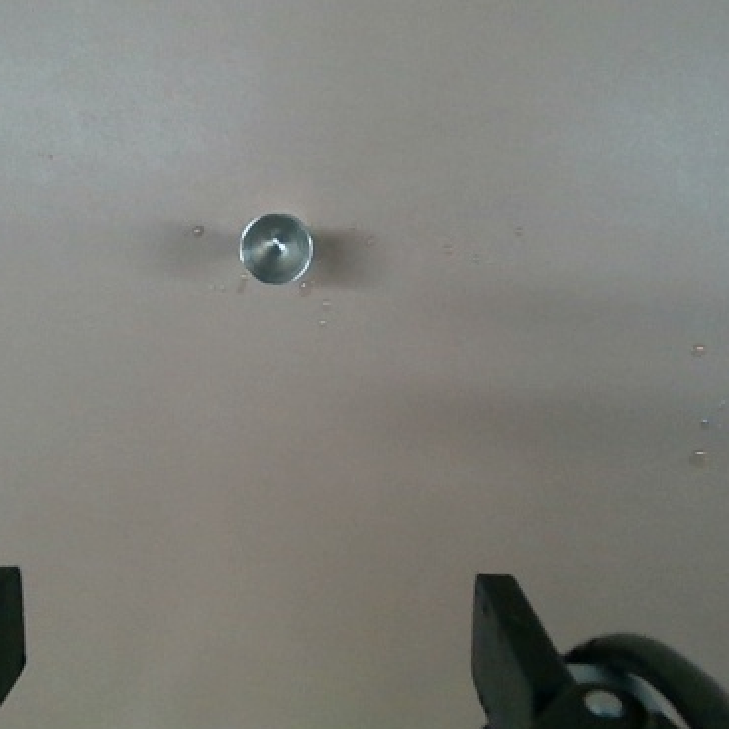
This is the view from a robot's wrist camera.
Prompt: How much further along its pointing direction must the tool tip go to reach the level of the metal jigger located at (276, 244)?
Response: It's 44.2 cm.

